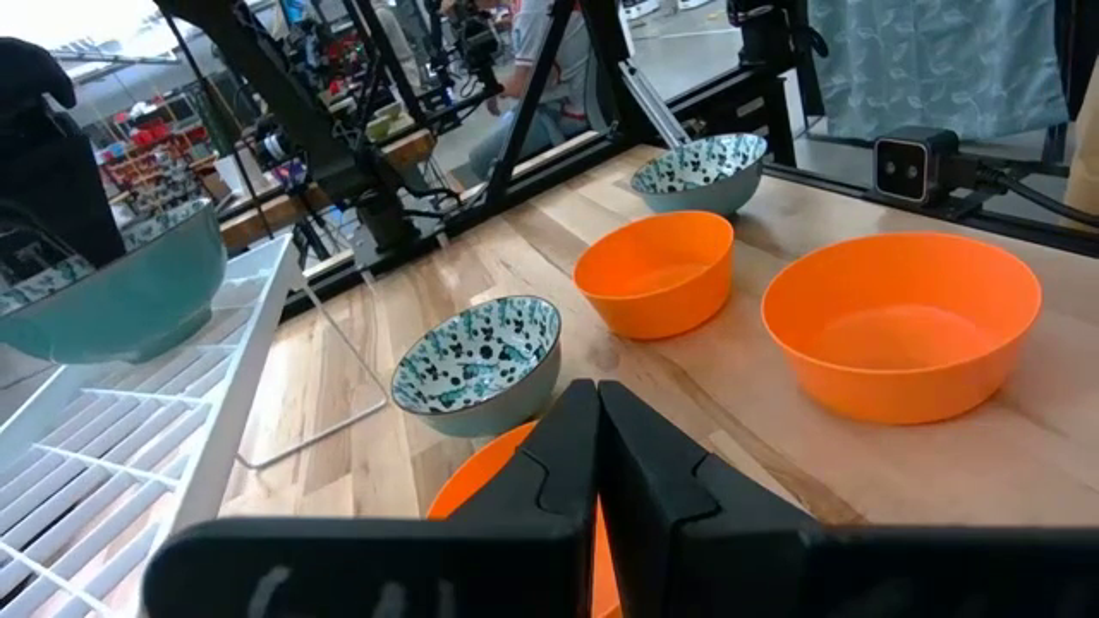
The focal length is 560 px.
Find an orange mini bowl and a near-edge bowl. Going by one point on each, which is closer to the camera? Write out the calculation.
Orange mini bowl: at (902, 309), depth ≈ 32.6 cm
Near-edge bowl: at (715, 160), depth ≈ 53.0 cm
Compare the depths: 32.6 < 53.0
Answer: orange mini bowl
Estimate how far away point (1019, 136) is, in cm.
179.7
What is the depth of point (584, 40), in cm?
77.2
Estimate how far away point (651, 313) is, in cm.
37.4
